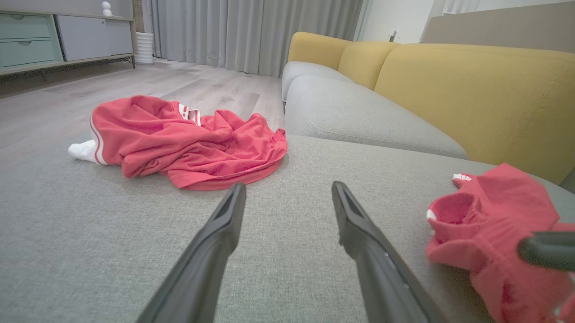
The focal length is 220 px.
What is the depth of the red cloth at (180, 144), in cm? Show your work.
True size: about 22.3 cm
Endpoints: (92, 130), (281, 160)
Size in the image = sqrt((281 - 92)^2 + (160 - 130)^2) = 191 px
Depth = focal length * true size / size in the image = 220 * 22.3 / 191 = 25.7 cm
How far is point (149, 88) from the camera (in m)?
1.890
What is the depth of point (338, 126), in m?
0.656
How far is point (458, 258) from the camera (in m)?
0.172
